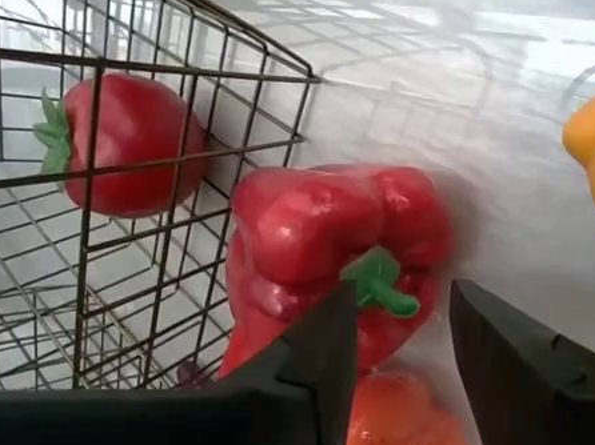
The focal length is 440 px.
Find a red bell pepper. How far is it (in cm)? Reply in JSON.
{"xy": [340, 223], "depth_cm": 11.9}
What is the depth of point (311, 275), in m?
0.121
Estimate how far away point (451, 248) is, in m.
0.158
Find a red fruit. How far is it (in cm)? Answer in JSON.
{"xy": [142, 108], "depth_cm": 17.9}
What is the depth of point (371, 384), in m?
0.148
